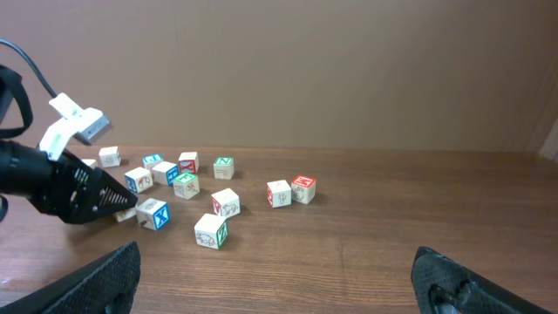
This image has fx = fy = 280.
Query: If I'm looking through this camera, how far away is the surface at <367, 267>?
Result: 12.8in
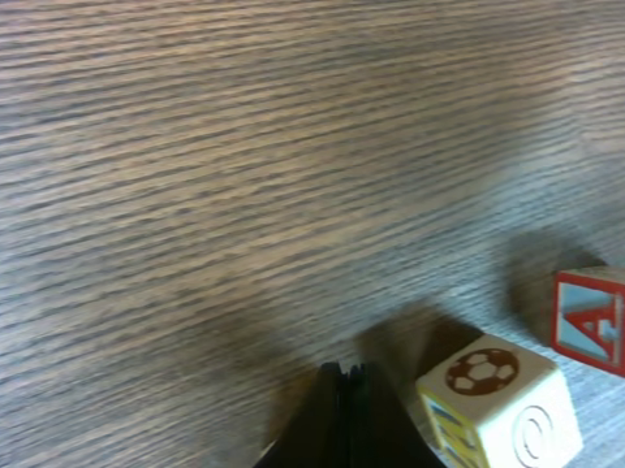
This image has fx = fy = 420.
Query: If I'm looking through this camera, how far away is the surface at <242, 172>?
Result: 4.3in
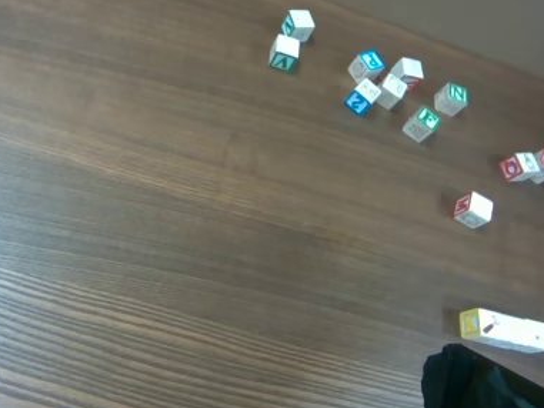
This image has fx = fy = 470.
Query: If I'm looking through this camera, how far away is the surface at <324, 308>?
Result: 19.6in
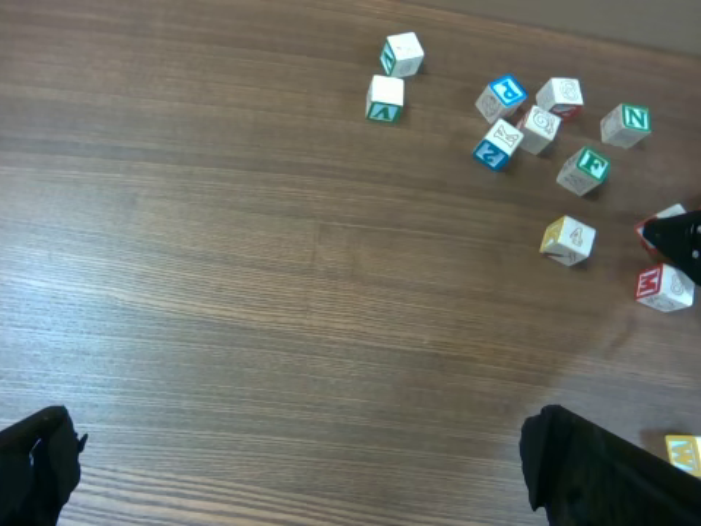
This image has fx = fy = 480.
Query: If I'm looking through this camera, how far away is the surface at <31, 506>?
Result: 3.0in
